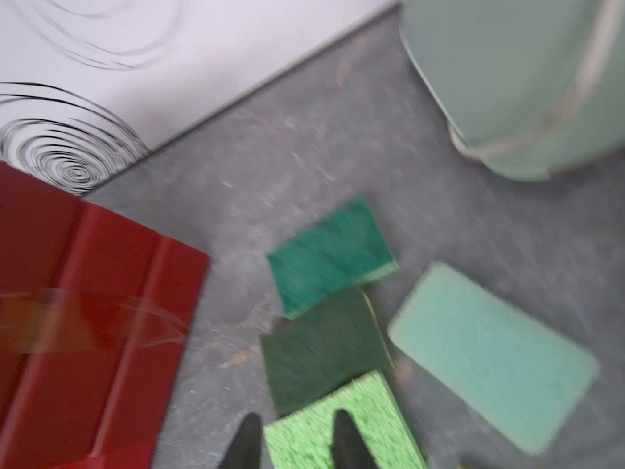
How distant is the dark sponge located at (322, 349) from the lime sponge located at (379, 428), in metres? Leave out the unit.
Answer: 0.070
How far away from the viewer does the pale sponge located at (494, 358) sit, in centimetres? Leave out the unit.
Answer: 20.5
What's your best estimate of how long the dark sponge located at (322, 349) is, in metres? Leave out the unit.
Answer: 0.112
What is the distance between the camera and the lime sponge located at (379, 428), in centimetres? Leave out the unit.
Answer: 22.9
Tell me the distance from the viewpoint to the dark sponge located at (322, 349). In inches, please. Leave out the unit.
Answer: 10.3
